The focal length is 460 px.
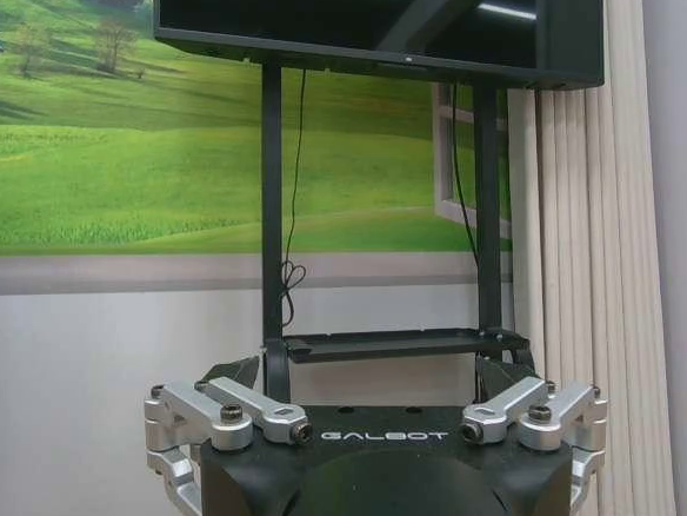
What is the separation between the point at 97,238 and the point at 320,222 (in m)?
0.508

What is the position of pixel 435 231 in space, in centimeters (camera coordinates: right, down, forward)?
(23.8, -6.8, 119.0)

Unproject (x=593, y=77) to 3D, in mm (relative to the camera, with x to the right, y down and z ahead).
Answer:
(568, -411, 1038)

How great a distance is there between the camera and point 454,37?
0.957 m

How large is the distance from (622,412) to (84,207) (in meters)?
1.361

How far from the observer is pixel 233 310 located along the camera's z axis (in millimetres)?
1082

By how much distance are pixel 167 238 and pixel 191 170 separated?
168mm

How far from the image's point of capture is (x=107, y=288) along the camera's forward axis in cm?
102.7

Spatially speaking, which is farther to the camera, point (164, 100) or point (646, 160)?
point (646, 160)

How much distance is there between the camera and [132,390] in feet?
3.384

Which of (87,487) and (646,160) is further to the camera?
(646,160)

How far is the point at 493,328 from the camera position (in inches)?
42.51

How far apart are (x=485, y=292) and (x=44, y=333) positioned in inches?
39.49

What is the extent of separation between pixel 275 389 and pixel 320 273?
0.358 metres

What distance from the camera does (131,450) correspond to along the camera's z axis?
3.370 ft

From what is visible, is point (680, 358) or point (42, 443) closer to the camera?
point (42, 443)

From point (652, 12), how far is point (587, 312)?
31.58 inches

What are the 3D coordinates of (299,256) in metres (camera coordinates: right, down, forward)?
(-0.108, -0.004, 1.118)

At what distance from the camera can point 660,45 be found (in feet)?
3.824

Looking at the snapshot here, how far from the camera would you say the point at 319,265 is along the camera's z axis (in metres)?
1.127

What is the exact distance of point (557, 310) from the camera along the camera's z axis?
3.600 ft
